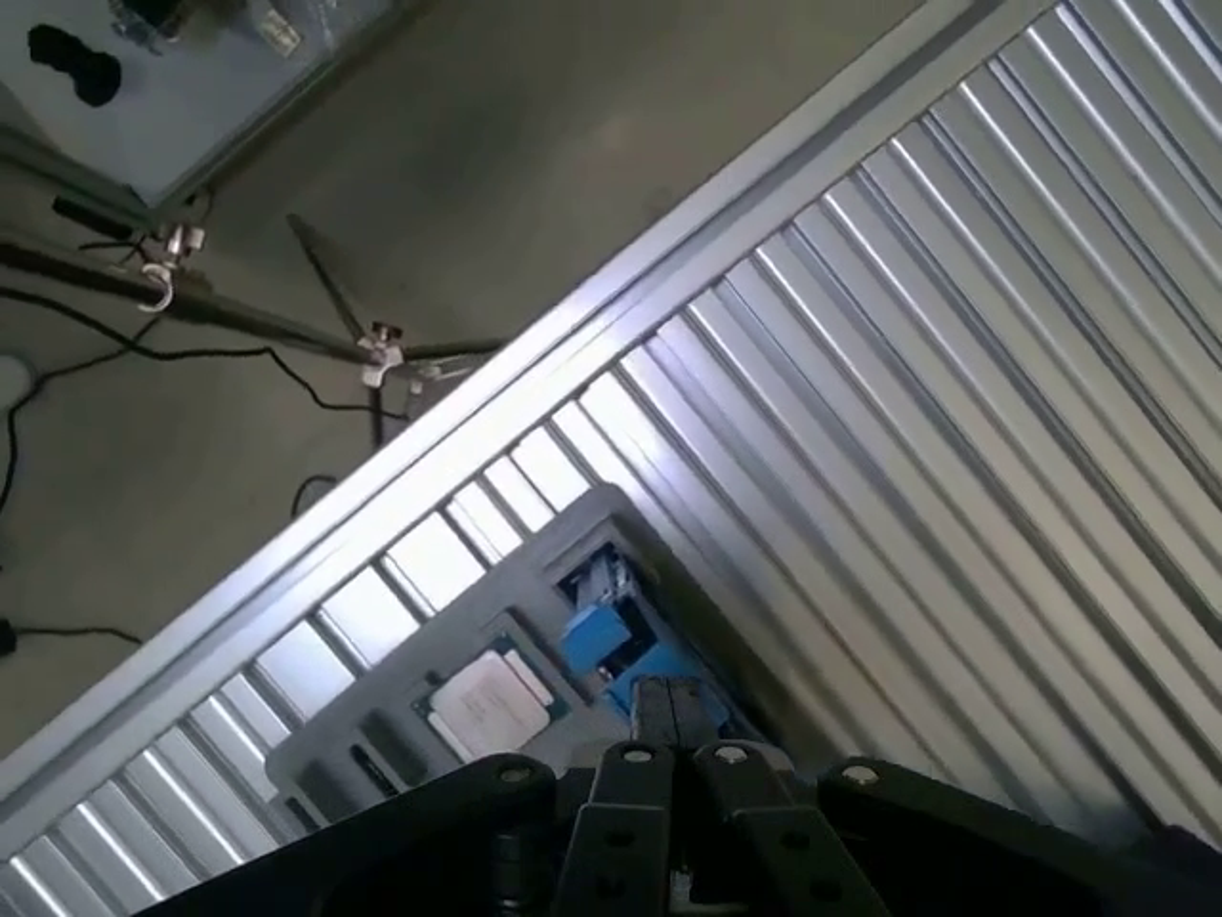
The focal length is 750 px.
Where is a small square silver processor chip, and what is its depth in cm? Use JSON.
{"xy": [491, 700], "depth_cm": 31.9}
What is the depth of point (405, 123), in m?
1.155
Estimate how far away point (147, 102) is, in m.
0.991
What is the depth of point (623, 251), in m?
0.338
